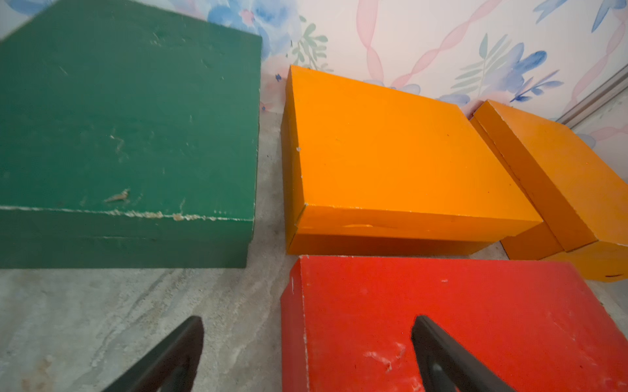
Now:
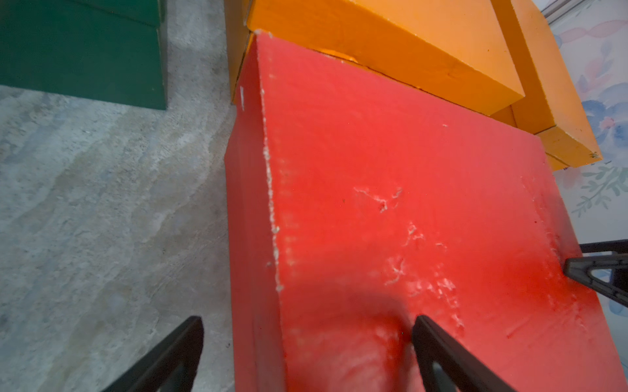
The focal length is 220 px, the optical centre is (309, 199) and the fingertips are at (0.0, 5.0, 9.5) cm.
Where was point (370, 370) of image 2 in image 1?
out of view
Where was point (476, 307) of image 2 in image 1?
out of view
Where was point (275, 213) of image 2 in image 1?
[309, 381]
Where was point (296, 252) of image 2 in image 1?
out of view
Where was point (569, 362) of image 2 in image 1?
out of view
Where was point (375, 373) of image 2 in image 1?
out of view
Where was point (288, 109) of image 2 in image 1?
[319, 303]
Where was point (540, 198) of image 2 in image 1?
[585, 335]
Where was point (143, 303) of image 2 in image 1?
out of view
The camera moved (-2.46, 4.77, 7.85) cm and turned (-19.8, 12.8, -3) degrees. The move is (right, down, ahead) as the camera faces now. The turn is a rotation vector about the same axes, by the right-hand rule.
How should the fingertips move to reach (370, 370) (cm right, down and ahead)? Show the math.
In image 1: out of view, so can't triangulate
Depth ≈ 8.3 cm
Right of the camera ≈ 2.3 cm
Down from the camera ≈ 6.1 cm
From the fingertips = (right, down, depth) − fingertips = (2.3, 6.1, 8.3) − (0.0, 5.0, 9.5) = (2.3, 1.1, -1.2) cm
Between the fingers? maybe
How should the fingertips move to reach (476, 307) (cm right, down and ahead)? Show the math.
In image 1: out of view, so can't triangulate
Depth ≈ 12.5 cm
Right of the camera ≈ 9.5 cm
Down from the camera ≈ 5.7 cm
From the fingertips = (right, down, depth) − fingertips = (9.5, 5.7, 12.5) − (0.0, 5.0, 9.5) = (9.5, 0.7, 3.0) cm
Between the fingers? no
